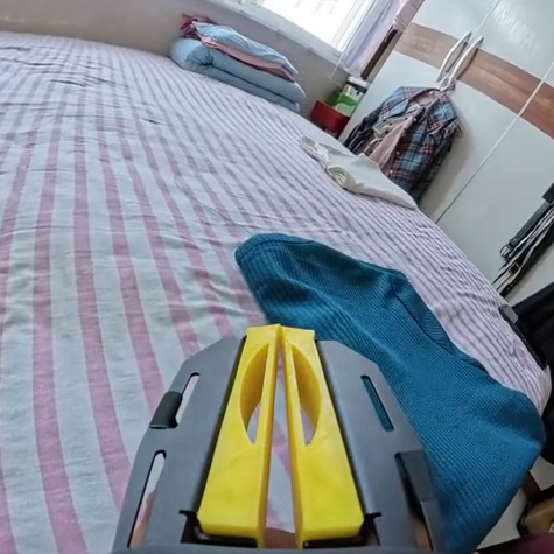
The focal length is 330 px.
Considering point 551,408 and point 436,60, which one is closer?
point 551,408

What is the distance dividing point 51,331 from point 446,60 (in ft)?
8.165

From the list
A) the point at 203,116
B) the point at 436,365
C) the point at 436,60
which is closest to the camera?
the point at 436,365

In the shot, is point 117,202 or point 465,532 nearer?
point 465,532

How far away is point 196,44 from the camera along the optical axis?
142.5 cm

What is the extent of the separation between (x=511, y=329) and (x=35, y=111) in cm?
123.9

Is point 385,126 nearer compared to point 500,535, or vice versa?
point 500,535

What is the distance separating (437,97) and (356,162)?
1.124m

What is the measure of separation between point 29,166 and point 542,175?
2029mm

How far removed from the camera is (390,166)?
6.110ft

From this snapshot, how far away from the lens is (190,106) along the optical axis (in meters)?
0.915

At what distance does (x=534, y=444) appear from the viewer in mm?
304

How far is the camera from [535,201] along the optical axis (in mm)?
1398

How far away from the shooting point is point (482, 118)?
1625 millimetres

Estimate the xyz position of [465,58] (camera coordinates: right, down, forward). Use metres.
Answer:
(1.186, -1.434, 1.661)

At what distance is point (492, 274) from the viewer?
5.226 feet

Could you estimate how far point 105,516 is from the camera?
13.6cm

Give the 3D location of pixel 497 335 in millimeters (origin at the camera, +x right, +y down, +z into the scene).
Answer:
(504, 116, 641)

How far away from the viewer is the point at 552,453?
1055 millimetres

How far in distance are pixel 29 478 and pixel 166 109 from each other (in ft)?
2.849

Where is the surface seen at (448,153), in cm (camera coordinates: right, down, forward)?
(103.9, -78.4, 180.2)

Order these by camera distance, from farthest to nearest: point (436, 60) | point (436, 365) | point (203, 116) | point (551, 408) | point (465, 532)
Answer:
point (436, 60)
point (551, 408)
point (203, 116)
point (436, 365)
point (465, 532)

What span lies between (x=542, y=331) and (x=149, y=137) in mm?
1678
